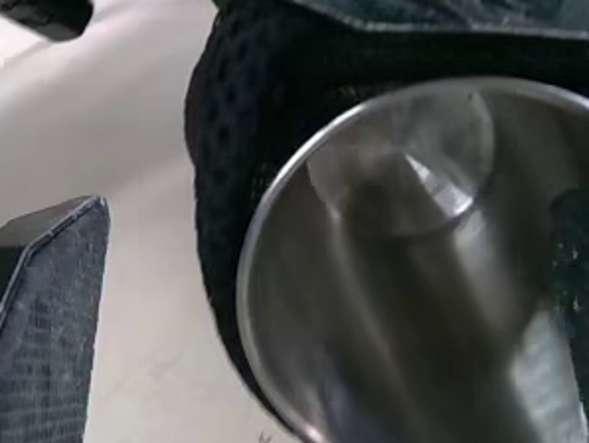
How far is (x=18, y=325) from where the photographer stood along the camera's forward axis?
0.069 m

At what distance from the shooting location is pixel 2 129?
229 mm

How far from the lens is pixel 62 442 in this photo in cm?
8.2

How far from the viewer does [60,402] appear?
0.267 ft

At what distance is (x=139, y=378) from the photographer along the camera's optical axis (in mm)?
158

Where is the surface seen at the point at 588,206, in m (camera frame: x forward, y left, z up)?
(0.089, -0.033, 0.002)

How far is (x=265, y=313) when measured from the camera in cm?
10.1

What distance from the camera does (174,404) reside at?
15.4cm

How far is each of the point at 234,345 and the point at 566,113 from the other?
5.1 centimetres

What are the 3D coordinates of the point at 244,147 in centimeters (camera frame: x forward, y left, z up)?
(8.7, 0.6, 0.8)

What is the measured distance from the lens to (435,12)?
0.081m

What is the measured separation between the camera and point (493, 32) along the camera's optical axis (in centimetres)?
8.1

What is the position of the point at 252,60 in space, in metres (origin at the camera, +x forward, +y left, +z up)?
(0.085, 0.005, 0.018)

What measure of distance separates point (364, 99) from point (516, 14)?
0.018m
